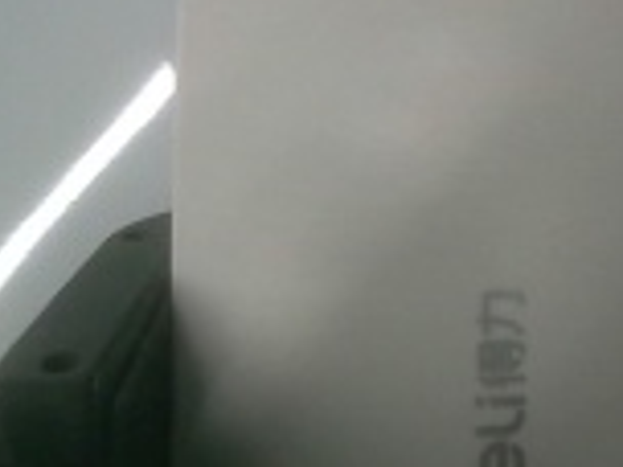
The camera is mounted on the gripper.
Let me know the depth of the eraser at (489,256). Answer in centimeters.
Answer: About 8.2 cm.
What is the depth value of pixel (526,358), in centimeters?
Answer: About 8.2 cm.
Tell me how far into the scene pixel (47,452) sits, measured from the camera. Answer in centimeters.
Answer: About 7.1 cm.
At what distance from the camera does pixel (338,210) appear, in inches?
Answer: About 3.3 in.
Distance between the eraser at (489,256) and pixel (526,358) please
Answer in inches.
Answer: About 0.4 in.
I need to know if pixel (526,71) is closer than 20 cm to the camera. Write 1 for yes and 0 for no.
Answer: 1
